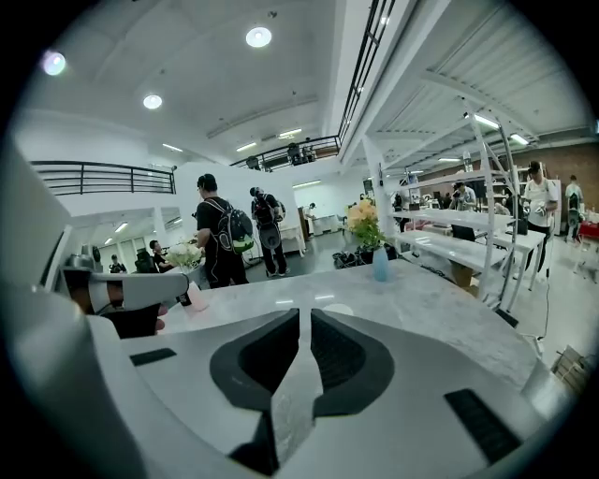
How far is the spot at pixel (378,152) from where the picture was taken? Give it in centimetres. Answer in JSON.
Answer:
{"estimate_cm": 229}
What's the camera's distance to the spot at pixel (224,192)? Give it in centimetres. Answer in JSON.
Answer:
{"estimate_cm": 354}
How much more depth does the spot at pixel (297,251) have than the spot at pixel (226,239)? Give it in centimetres. Answer in JSON.
Answer:
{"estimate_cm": 252}
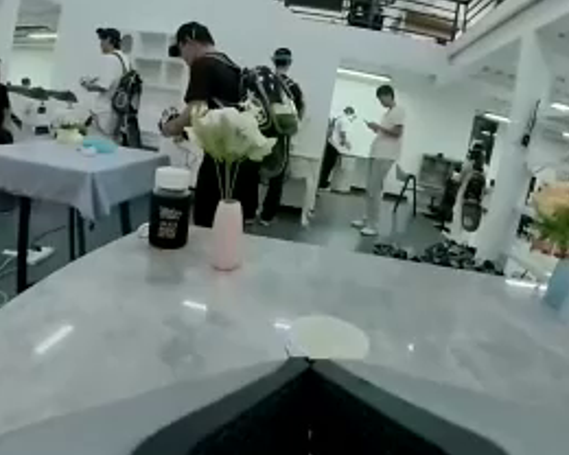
How far is the spot at pixel (526,97) from where the picture was taken? Give it in centimetres. Answer in JSON.
Answer:
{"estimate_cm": 239}
What's the camera's distance to the spot at pixel (316,97)? Give it in centimetres. Answer in JSON.
Answer:
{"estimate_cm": 359}
How much more depth does the spot at pixel (344,92) have than the spot at pixel (513,366)? Give it in centimetres. Answer in JSON.
Answer:
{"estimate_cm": 514}
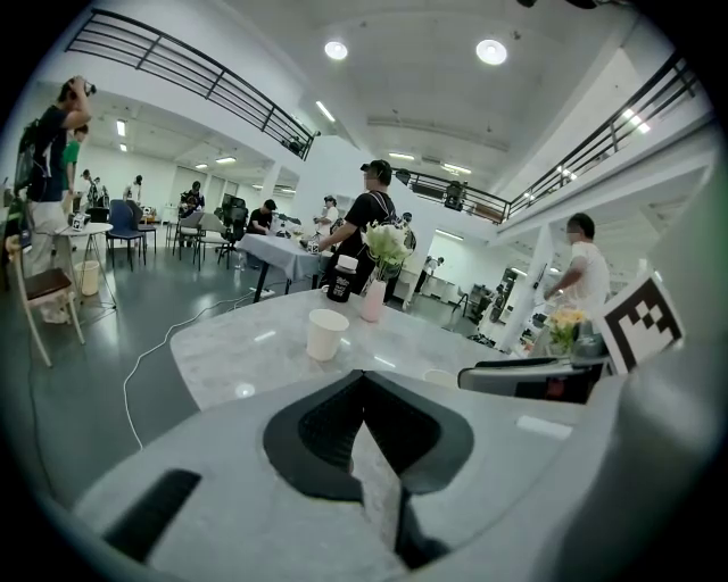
How far is the spot at pixel (232,234) from where the picture was taken? Give it in centimetres. Answer in JSON.
Answer:
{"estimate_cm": 264}
What's the camera's distance to the spot at pixel (215,225)? Give it in centimetres. Answer in JSON.
Answer:
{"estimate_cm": 207}
How much more depth does the spot at pixel (503,233) have than the spot at pixel (346,364)? Give it in centimetres. Answer in JSON.
Answer:
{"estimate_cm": 341}
